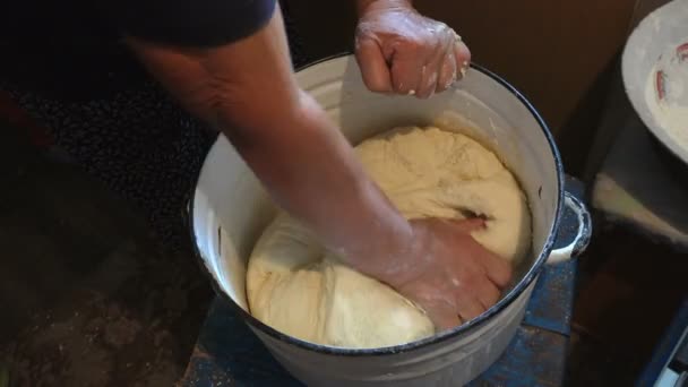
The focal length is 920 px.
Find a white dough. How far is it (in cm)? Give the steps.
Pixel: (416, 191)
Endpoints: (265, 323), (500, 162)
Size in the image = √((500 - 265)² + (323 - 162)²) = 285 px
Physical size ≈ 35.6 cm
Distance from the camera = focal length · physical size / size in the image = 920 · 35.6 / 285 = 114.9 cm
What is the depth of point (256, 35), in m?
0.744
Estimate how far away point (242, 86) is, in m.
0.768
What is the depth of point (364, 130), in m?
1.272
